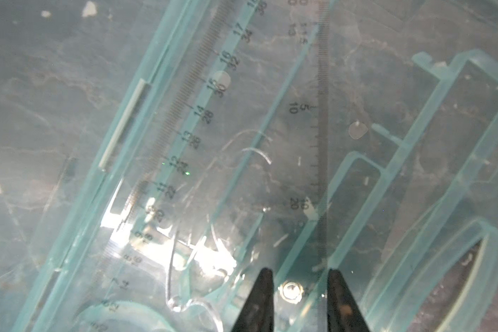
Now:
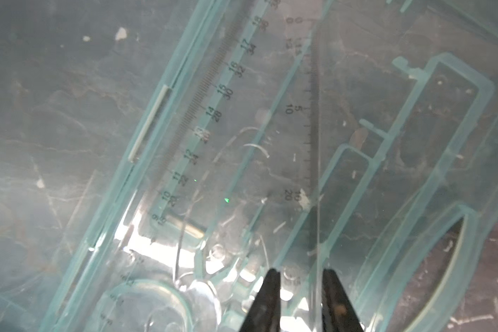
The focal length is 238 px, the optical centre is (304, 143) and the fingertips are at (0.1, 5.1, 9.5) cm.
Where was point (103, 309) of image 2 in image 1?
out of view
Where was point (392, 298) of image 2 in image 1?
[406, 315]
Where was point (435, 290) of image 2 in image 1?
[452, 306]
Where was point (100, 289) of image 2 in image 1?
[75, 310]
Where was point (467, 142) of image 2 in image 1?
[495, 148]
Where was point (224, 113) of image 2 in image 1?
[216, 112]
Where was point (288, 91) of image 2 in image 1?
[292, 85]
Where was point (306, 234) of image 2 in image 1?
[312, 246]
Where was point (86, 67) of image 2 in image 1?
[46, 49]
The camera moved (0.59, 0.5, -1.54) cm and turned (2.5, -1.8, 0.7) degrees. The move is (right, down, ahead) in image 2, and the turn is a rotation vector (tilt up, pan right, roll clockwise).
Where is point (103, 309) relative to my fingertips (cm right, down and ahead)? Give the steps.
In image 1: out of view, so can't triangulate
Estimated depth: about 11.8 cm
Right of the camera: about -10.0 cm
Down from the camera: about 7.7 cm
Offset = (right, down, depth) - fingertips = (-10.0, 7.7, 11.8) - (0.1, 5.1, 9.5) = (-10.1, 2.6, 2.3) cm
Between the fingers? no
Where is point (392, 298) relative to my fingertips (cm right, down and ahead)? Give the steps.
In image 1: (406, 315)
Lens distortion: small
With the camera's turn undone = (406, 315) rotated by (-2.5, 1.8, -0.7) degrees = (421, 333)
Disparity in y = 333 - 298 = 35 px
Pixels from centre = 333 - 143 = 190 px
Depth = (focal length * move down - pixels from centre * move ahead) / disparity = (238 * 0.5 - 190 * (-1.54)) / 35 = (119 - (-292.6)) / 35 = 411.6 / 35 = 11.8 cm
Right of the camera: about 4.4 cm
Down from the camera: about 7.2 cm
Offset = (right, down, depth) - fingertips = (4.4, 7.2, 11.8) - (0.1, 5.1, 9.5) = (4.3, 2.1, 2.3) cm
Between the fingers? no
